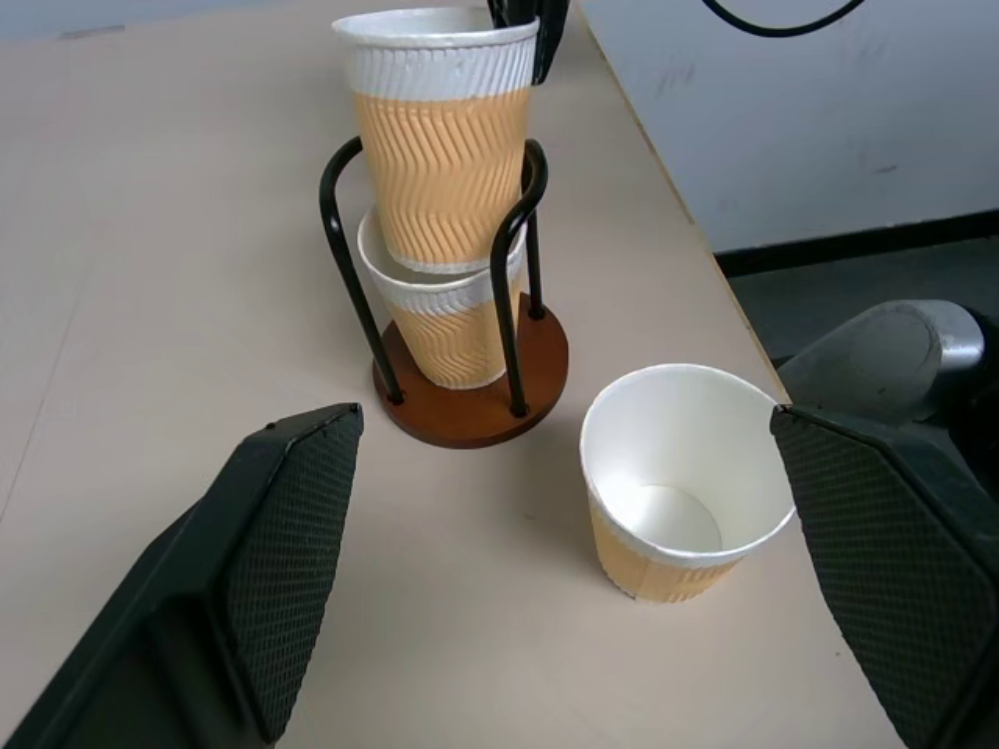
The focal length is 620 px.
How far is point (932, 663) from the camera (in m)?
0.066
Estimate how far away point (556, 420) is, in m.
0.310
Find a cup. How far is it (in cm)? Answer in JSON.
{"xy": [439, 78], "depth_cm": 18.4}
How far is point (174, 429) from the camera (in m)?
0.318
